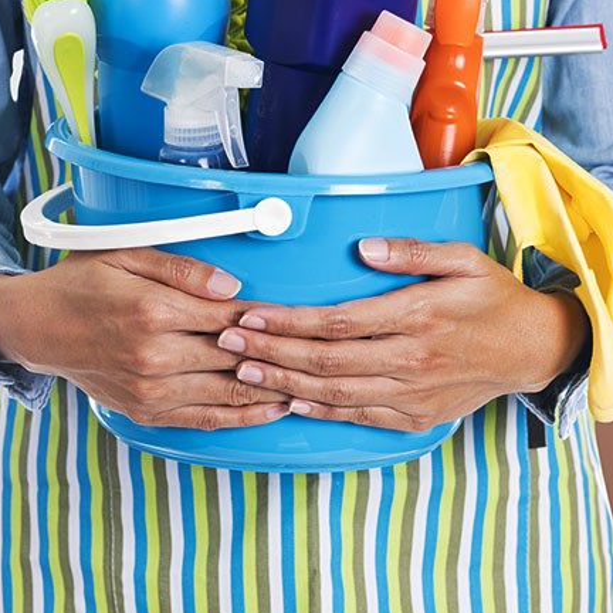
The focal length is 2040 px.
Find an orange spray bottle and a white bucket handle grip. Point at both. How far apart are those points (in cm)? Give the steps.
Orange spray bottle: pixel (453, 50), depth ≈ 111.1 cm
White bucket handle grip: pixel (145, 232), depth ≈ 105.5 cm
Gap across the image ≈ 18.4 cm
Depth gap = 111.1 − 105.5 = 5.6 cm
Total distance = √(gap across the image² + depth gap²) = √(18.4² + 5.6²) = 19.2 cm
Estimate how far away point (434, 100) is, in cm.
112.3
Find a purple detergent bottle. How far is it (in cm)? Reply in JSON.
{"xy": [317, 12], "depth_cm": 107.3}
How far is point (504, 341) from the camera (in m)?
1.168
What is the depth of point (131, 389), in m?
1.107
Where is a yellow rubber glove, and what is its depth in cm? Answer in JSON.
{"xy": [583, 250], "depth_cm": 119.8}
